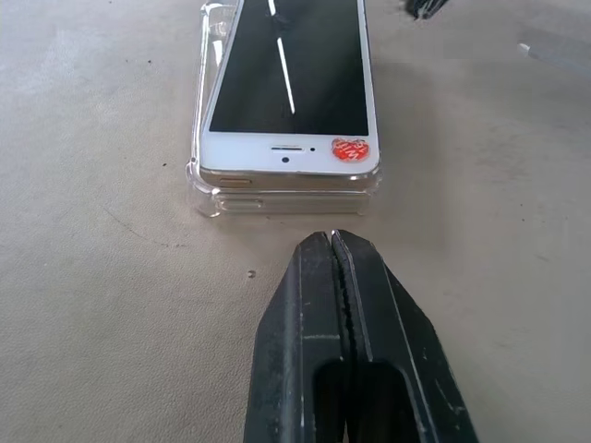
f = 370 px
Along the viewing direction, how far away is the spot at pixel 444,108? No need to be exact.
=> 0.15 m.
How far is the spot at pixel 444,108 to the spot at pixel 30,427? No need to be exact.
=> 0.16 m.
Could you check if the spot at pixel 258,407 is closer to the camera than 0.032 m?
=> Nope.
